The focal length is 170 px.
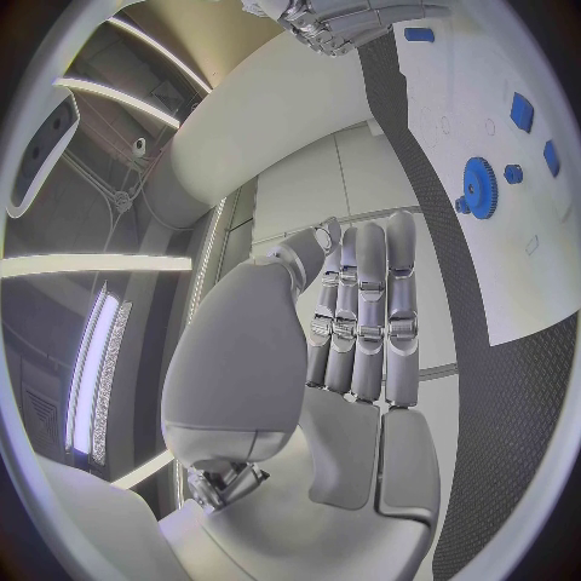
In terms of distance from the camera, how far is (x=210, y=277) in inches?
68.61

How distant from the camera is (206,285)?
1.69 m

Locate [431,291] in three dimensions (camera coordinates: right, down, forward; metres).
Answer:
(0.835, -0.006, 0.791)

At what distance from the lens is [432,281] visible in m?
0.80

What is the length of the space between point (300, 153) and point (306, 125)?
0.48 m

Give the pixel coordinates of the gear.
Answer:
(479, 188)

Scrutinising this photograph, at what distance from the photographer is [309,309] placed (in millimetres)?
976

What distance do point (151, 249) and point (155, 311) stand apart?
1.802ft

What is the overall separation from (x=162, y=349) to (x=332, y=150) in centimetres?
237.9

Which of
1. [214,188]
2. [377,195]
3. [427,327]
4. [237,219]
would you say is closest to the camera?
[427,327]

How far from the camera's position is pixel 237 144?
3.572ft

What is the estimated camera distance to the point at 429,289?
0.80m

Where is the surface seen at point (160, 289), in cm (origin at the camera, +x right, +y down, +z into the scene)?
(-150.2, -2.2, 150.1)

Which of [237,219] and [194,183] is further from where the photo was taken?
[237,219]

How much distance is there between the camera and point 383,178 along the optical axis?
1.04 metres

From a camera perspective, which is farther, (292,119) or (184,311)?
(184,311)

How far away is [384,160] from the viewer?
3.494 feet

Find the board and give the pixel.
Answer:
(465, 104)

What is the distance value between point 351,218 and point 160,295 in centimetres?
200.0
